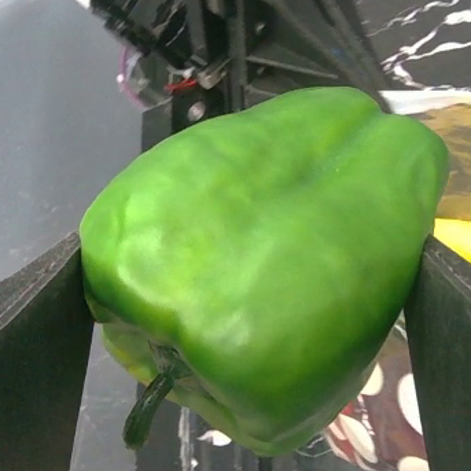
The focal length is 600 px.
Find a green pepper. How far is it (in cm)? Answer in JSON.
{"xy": [254, 230], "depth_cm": 11.3}
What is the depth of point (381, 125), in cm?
14.9
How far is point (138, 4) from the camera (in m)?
0.52
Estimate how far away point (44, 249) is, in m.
0.66
